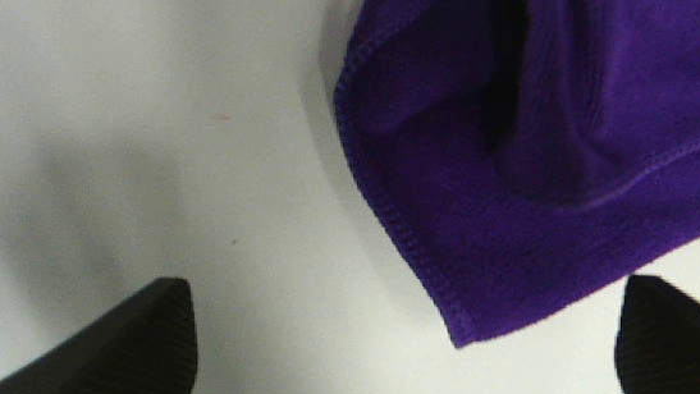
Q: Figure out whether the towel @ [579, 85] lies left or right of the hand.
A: right
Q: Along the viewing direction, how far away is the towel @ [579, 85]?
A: The camera is 16.5 cm from the towel @ [579, 85].
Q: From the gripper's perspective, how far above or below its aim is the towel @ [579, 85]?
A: Jog 3.1 cm up.
